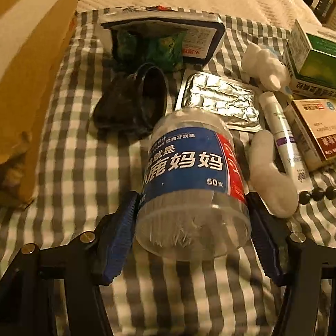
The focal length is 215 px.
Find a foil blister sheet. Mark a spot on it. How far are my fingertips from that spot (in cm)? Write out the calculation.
Where the fingertips would meet: pixel (191, 196), depth ≈ 13.1 cm
Foil blister sheet: pixel (217, 97), depth ≈ 21.3 cm
Forward = object depth - fingertip depth = 21.3 - 13.1 = 8.2 cm
Right of the fingertips ≈ 2.6 cm
Down from the fingertips ≈ -7.8 cm
Distance = sqrt(forward^2 + right^2 + down^2) = sqrt(8.2^2 + 2.6^2 + (-7.8)^2) = 11.6 cm
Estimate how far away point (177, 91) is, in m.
0.213
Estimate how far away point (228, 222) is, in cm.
9.9
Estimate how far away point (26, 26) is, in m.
0.097
